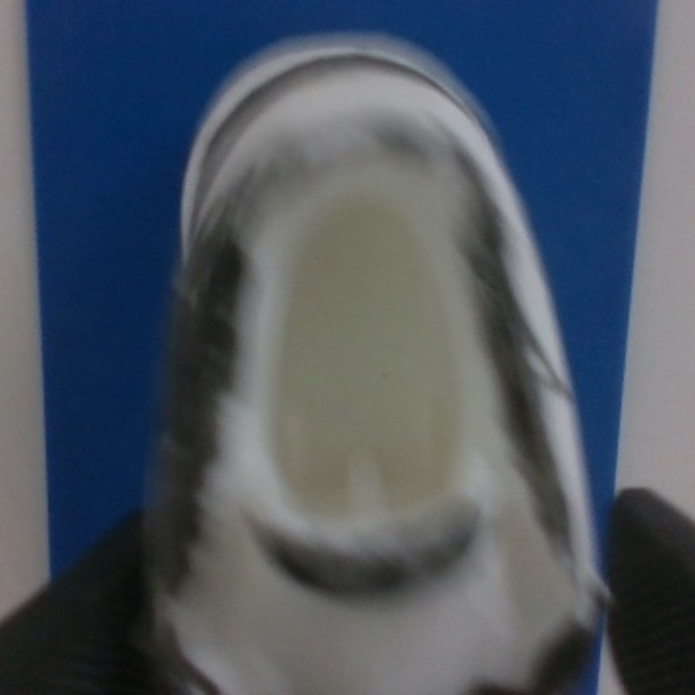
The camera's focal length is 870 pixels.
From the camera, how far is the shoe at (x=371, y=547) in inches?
Approx. 3.7 inches
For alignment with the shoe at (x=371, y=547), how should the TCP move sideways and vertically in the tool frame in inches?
0.2 inches to the left / 0.6 inches up
